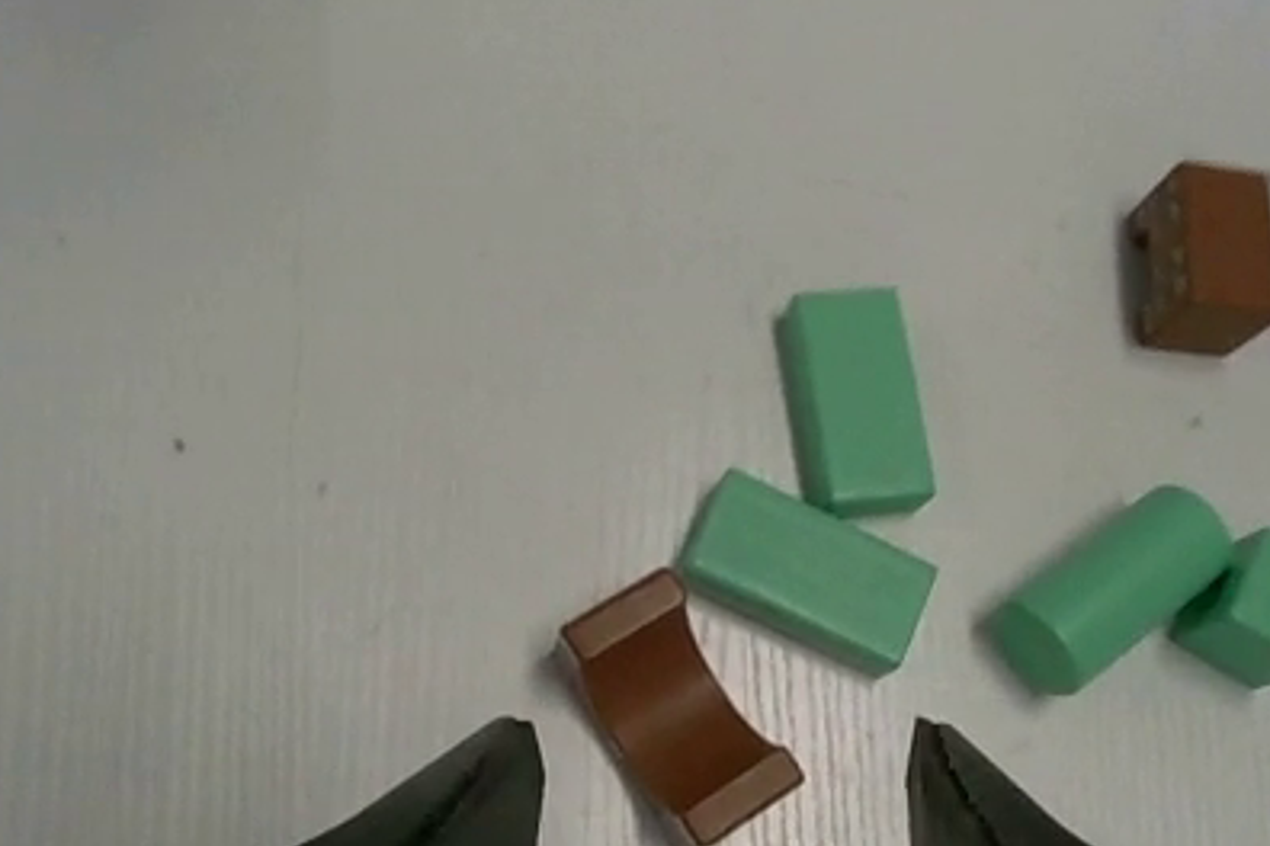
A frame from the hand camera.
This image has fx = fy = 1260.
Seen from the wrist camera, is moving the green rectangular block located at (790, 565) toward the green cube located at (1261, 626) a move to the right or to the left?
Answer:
right
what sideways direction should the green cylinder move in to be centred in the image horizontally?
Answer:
left
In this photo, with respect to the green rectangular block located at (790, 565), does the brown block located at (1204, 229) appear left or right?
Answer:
right
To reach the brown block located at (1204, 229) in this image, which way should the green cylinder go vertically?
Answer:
up
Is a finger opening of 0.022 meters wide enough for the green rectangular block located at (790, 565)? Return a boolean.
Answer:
false
